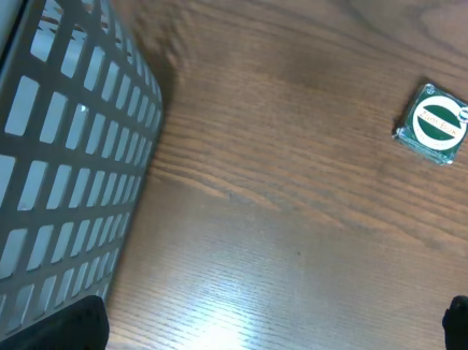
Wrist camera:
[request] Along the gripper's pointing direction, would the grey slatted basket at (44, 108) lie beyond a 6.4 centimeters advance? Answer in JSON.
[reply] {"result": true}
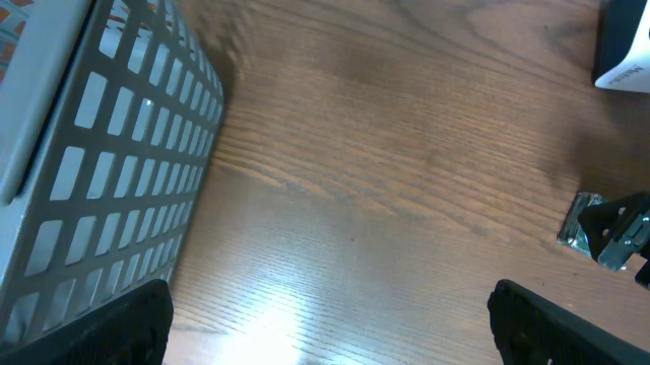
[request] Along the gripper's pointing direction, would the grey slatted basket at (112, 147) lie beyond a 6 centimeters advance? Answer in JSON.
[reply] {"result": true}
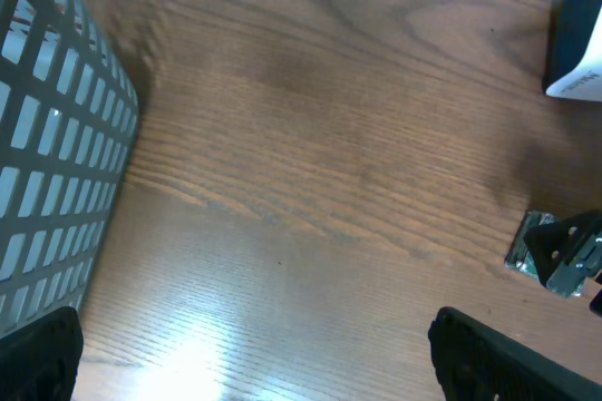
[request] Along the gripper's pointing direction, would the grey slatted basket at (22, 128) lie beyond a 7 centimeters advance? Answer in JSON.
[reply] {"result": true}
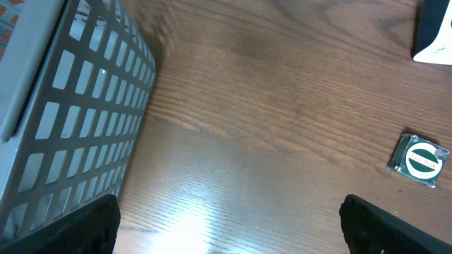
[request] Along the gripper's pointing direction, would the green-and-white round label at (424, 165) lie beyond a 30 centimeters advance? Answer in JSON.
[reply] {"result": false}
